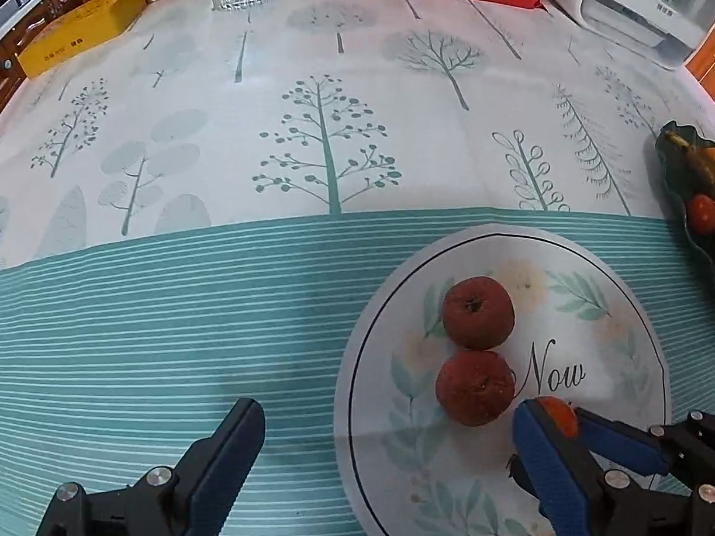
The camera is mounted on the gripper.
What is the camera-frame offset (left/right, up/down, forward/back) of the dark red fruit at (475, 306) relative to the dark green plate at (680, 172)? Report lengths in cm.
Answer: left 19.9 centimeters / down 10.9 centimeters / back 5.3 centimeters
Looking at this image, is the dark red fruit at (475, 306) too wide for a gripper whose fingers open to 7.6 centimeters? Reply YES or NO.
Answer: NO
